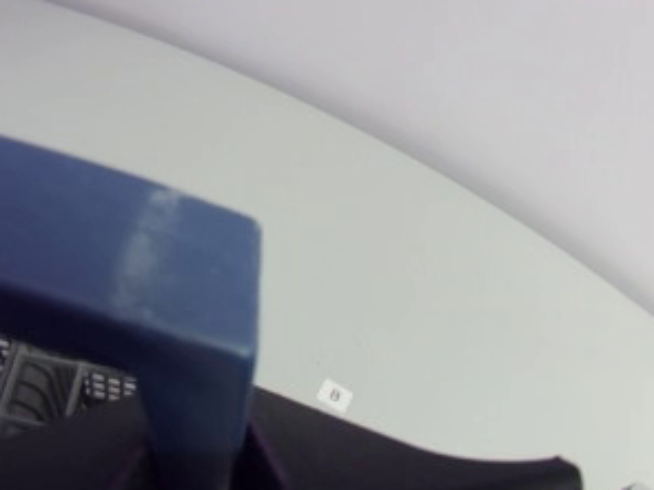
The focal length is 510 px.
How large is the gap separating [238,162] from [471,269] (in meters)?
0.200

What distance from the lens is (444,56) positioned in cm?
41.7

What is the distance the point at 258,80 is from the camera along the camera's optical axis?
0.499 m

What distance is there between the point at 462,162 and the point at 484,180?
0.028 m

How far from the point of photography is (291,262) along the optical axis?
0.331 meters

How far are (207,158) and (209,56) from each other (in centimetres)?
18.4

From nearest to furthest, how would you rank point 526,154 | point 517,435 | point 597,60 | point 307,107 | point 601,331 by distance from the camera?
point 517,435 → point 597,60 → point 601,331 → point 526,154 → point 307,107

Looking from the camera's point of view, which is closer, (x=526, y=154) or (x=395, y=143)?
(x=526, y=154)

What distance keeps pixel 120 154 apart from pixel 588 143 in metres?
0.399

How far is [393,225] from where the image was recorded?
1.288 feet

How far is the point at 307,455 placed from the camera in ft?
0.190

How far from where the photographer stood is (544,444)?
0.980 ft

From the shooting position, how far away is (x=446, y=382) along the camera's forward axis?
1.005 feet

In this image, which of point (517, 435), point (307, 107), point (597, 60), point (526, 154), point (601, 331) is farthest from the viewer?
point (307, 107)

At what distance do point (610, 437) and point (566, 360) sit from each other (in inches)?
2.85

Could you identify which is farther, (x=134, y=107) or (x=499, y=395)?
(x=134, y=107)

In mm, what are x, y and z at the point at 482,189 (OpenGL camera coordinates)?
(154, 54, -479)

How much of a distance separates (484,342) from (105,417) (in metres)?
0.312

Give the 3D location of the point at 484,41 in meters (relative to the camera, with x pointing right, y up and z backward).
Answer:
(0.142, 0.171, -0.395)

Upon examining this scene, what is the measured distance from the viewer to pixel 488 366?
327 mm

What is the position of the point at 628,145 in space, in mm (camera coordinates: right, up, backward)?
(278, 88, -391)

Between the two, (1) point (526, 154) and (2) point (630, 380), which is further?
(1) point (526, 154)

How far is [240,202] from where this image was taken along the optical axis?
0.354 m
